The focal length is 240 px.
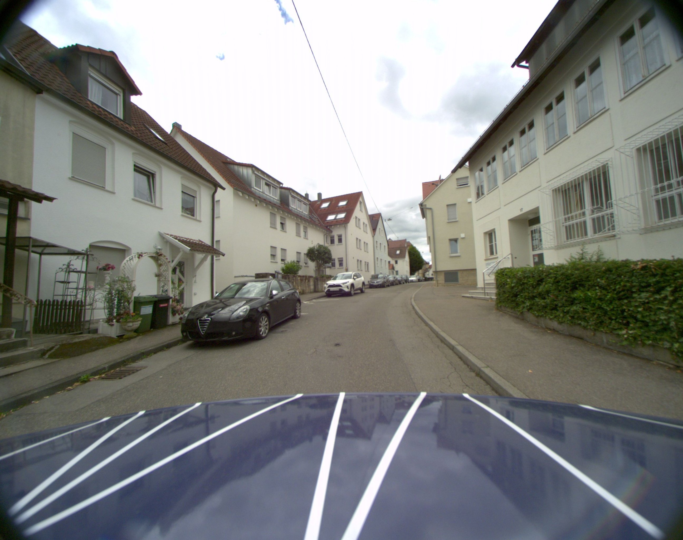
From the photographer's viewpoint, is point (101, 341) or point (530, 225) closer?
point (101, 341)

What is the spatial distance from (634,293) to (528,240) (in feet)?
27.7

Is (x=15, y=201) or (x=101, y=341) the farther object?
(x=101, y=341)

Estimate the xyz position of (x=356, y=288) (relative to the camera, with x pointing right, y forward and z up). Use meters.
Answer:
(0.93, 16.76, -1.12)

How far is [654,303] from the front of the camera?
122 inches

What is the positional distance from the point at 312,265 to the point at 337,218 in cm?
763

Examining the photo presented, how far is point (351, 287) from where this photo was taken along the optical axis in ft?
52.1

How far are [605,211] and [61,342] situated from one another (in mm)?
14046

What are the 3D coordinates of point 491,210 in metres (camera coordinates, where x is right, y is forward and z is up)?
(7.34, 11.81, 3.06)

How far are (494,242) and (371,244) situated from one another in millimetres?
24383

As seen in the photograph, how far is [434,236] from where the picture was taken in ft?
66.5

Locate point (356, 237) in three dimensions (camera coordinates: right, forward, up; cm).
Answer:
(170, 3008, 435)

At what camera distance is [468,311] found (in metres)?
8.13

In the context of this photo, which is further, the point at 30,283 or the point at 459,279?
the point at 459,279

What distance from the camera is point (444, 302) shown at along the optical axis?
1101 cm

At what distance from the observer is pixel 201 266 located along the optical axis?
9.87 meters

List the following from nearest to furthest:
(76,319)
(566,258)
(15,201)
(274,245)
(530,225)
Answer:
(15,201) < (76,319) < (566,258) < (530,225) < (274,245)

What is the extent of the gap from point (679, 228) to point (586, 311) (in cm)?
376

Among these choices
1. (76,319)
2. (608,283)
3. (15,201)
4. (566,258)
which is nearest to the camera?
(608,283)

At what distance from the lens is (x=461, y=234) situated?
19570 mm

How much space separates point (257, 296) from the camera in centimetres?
820

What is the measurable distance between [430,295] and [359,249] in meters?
17.6

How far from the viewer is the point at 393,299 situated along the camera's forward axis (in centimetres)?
1373
